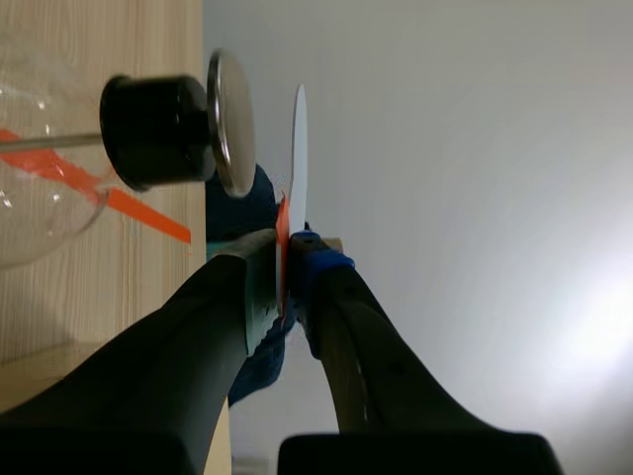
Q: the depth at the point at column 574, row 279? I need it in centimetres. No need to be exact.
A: 129 cm
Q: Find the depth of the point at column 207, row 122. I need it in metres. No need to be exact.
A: 0.13 m
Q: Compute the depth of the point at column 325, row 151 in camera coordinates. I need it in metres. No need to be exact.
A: 1.05 m
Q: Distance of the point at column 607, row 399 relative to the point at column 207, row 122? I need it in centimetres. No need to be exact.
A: 216 cm
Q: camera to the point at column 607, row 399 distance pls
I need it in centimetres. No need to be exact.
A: 168 cm
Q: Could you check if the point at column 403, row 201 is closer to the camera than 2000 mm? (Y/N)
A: Y
